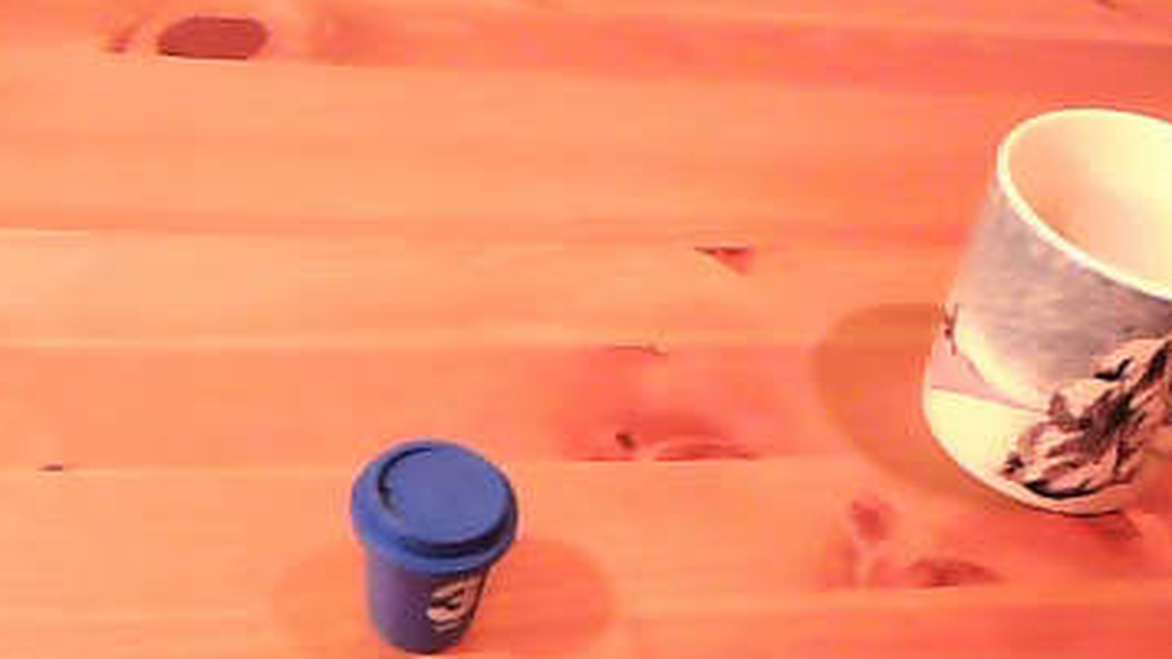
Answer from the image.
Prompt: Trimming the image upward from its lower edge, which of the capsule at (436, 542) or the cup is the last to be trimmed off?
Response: The cup.

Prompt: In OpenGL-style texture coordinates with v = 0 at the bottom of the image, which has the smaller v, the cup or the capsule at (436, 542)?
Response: The capsule.

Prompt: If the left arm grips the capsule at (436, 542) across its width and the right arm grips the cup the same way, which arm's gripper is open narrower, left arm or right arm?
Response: Left arm.

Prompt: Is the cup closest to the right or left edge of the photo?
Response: Right.

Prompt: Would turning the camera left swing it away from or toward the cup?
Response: Away from.

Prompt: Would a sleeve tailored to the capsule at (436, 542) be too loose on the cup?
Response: No.

